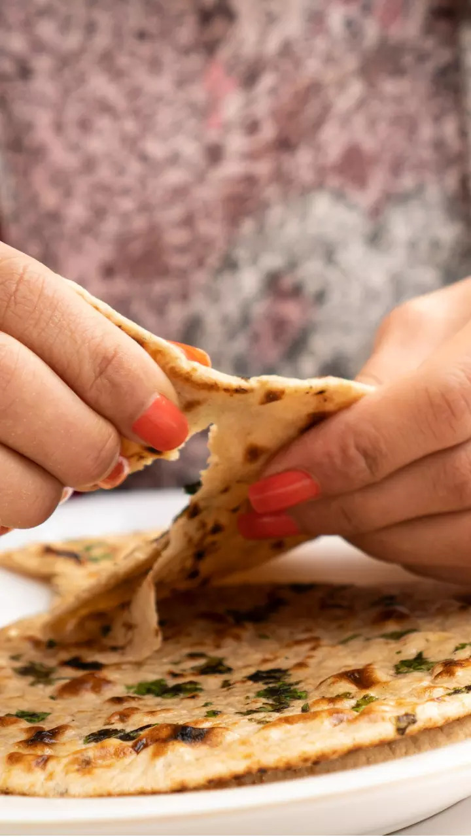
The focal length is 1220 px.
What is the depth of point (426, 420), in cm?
23.9
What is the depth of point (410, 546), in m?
0.259
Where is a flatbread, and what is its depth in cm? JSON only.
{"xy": [212, 504], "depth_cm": 26.8}
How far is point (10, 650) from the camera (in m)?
0.260
